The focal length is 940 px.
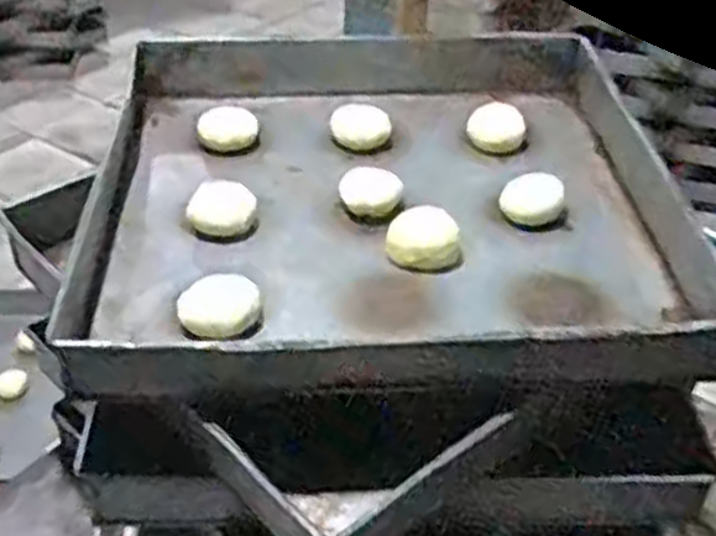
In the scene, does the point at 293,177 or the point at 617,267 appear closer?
the point at 617,267

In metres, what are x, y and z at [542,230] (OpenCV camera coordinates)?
(0.153, -0.031, 0.783)

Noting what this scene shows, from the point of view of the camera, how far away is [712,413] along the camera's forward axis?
104.1cm

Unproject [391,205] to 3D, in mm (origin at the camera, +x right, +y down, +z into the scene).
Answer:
(28, -53, 793)

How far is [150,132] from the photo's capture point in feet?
2.952

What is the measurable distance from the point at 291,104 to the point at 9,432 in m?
0.904

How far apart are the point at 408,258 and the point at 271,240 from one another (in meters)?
0.121

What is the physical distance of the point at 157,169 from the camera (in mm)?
828

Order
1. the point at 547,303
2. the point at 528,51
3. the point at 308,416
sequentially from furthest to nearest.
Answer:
the point at 528,51
the point at 547,303
the point at 308,416

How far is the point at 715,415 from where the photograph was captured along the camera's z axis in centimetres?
103.7

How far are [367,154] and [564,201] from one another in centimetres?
18.4

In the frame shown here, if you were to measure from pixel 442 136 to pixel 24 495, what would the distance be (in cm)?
52.5

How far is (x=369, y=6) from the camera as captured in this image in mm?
2474

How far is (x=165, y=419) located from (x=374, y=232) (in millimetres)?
230

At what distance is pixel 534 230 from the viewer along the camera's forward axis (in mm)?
785

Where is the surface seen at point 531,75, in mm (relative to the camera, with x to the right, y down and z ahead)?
(178, -198, 972)

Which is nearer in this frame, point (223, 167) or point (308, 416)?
point (308, 416)

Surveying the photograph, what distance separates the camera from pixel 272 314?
693mm

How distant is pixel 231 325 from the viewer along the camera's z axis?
26.28 inches

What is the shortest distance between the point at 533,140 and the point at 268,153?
0.249m

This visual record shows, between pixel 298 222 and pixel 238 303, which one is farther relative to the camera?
pixel 298 222

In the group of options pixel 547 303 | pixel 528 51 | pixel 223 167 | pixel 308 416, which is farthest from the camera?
pixel 528 51

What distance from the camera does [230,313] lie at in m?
0.668
